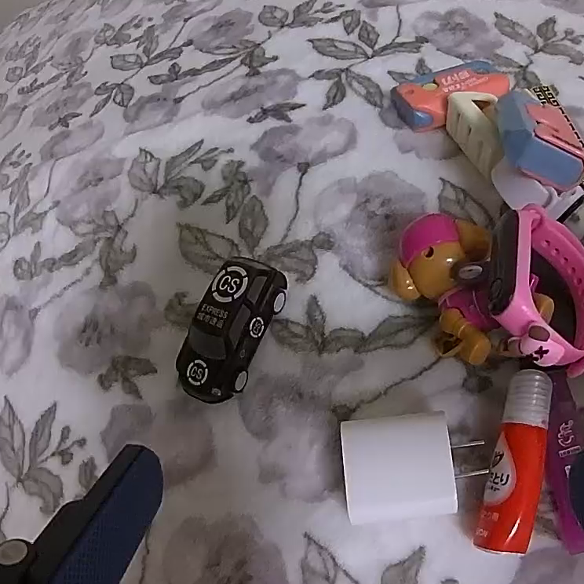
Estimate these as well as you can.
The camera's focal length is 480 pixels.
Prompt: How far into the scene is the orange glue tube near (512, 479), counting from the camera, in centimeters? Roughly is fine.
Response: About 17 centimeters

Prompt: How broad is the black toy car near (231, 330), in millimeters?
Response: About 34 millimeters

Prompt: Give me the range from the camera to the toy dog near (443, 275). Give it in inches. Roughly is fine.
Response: About 8 inches

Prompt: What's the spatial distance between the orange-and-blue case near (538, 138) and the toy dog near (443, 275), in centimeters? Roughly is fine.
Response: About 7 centimeters

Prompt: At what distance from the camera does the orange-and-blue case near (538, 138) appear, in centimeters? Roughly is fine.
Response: About 19 centimeters

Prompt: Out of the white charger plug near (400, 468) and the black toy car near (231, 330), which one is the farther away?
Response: The black toy car

